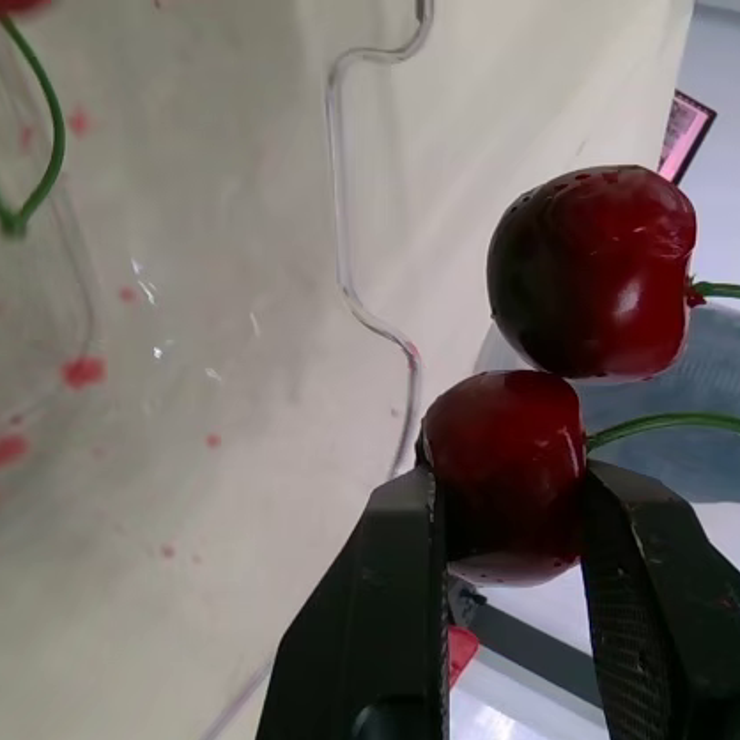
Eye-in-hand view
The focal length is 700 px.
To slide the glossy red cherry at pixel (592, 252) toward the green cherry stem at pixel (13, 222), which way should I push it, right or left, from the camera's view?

left

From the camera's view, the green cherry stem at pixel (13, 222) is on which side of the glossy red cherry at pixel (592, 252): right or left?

left

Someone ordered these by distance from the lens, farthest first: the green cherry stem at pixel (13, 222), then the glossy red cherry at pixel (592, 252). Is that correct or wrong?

correct

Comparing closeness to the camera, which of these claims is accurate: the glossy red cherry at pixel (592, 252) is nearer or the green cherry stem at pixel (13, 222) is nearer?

the glossy red cherry is nearer

